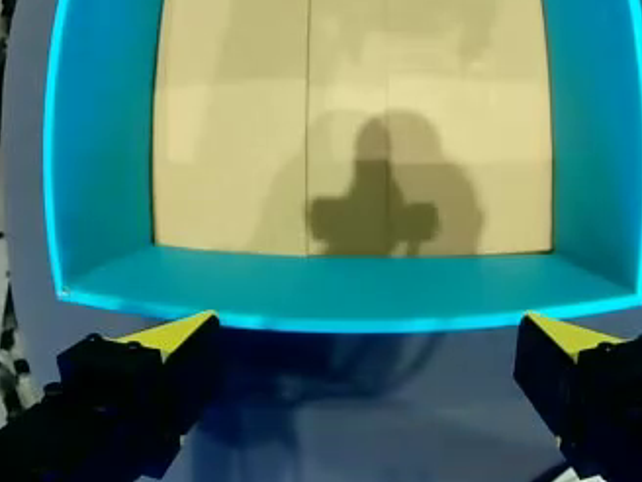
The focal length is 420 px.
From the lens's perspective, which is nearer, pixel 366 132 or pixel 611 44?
pixel 611 44

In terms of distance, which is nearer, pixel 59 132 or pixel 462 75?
pixel 59 132

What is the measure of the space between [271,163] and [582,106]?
254mm

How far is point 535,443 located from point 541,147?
31.5 centimetres

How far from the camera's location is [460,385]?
1.193 feet

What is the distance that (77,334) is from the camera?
40.7cm

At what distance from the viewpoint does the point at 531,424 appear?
366mm

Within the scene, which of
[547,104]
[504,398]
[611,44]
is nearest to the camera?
[611,44]

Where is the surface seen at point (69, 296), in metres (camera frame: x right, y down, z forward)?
(-0.165, 0.044, 0.235)

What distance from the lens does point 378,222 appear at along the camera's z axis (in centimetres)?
34.0

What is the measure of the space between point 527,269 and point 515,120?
0.420ft

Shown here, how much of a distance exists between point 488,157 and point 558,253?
105 millimetres

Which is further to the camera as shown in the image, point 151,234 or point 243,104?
point 151,234

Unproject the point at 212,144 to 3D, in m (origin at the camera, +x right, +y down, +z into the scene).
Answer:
(-0.095, -0.081, 0.344)

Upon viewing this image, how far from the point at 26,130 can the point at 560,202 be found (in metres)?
0.551

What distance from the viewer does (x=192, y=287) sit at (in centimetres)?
26.0

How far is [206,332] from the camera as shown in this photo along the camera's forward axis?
101 mm

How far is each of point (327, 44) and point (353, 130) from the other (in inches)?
3.03

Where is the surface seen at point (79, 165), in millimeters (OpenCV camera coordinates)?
(-170, -44, 251)

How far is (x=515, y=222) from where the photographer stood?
326mm

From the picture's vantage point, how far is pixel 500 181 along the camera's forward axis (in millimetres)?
322

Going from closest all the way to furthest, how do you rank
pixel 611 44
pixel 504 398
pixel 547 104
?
pixel 611 44 < pixel 547 104 < pixel 504 398

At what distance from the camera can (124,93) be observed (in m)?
0.296
